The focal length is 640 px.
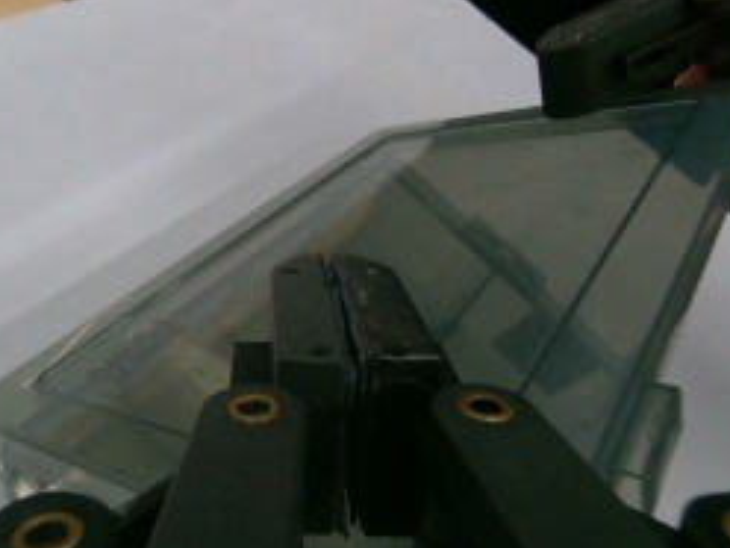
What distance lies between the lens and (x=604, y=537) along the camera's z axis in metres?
0.06

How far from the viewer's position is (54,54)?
0.902 feet

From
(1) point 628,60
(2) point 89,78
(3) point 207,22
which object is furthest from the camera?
(3) point 207,22

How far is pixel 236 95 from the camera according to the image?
317 millimetres

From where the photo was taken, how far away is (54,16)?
28.9 centimetres

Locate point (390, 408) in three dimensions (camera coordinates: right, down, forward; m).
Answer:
(0.003, 0.017, 0.081)

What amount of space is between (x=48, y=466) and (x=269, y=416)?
118 mm

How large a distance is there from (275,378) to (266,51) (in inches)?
11.94

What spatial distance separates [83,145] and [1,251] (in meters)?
0.07

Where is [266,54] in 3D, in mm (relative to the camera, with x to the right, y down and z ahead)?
(-54, -119, 347)

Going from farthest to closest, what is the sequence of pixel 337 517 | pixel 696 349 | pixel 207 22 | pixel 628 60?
pixel 696 349 > pixel 207 22 > pixel 628 60 > pixel 337 517

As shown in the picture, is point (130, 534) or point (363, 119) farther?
point (363, 119)

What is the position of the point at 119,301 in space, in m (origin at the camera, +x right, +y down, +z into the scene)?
(-0.088, 0.010, 0.217)

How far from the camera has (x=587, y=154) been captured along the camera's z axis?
0.683 ft

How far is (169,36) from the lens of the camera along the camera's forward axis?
0.32 meters

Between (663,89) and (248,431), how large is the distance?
7.78 inches

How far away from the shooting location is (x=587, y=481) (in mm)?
64

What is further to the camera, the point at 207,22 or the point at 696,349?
the point at 696,349

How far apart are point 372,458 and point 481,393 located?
1.6 centimetres

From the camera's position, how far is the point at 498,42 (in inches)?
18.80

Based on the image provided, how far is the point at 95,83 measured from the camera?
276mm

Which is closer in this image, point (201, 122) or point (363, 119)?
point (201, 122)
